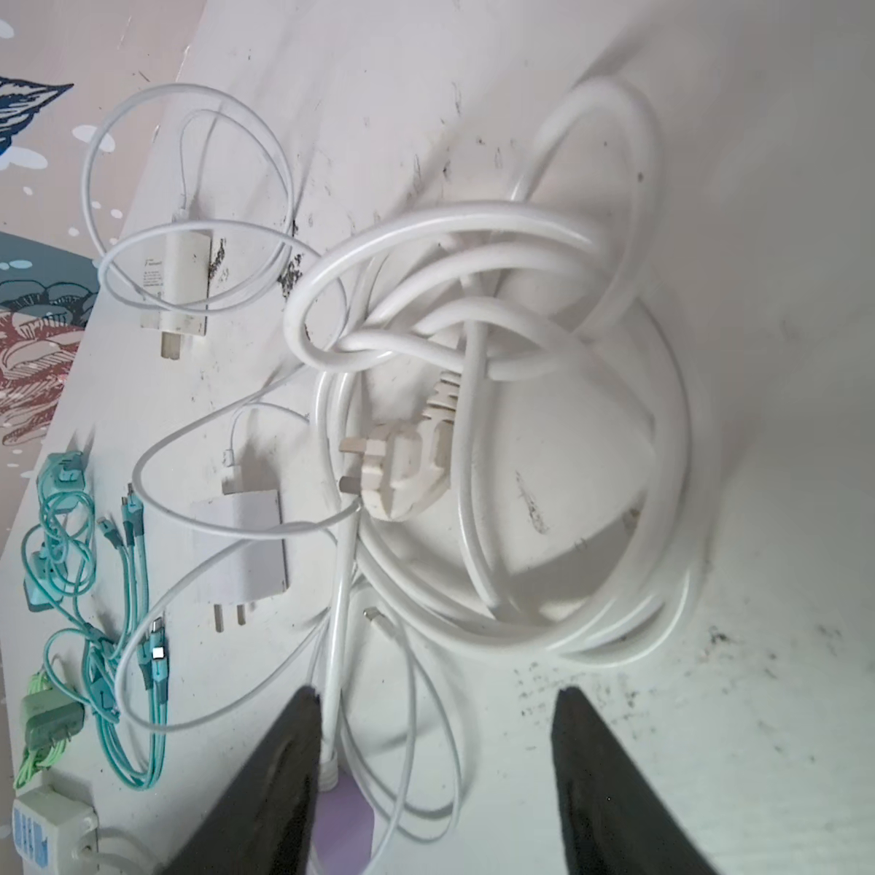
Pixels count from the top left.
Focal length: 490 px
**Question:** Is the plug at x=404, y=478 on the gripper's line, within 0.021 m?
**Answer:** Yes.

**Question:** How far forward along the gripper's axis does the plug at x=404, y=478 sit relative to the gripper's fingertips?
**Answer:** Around 3.3 in.

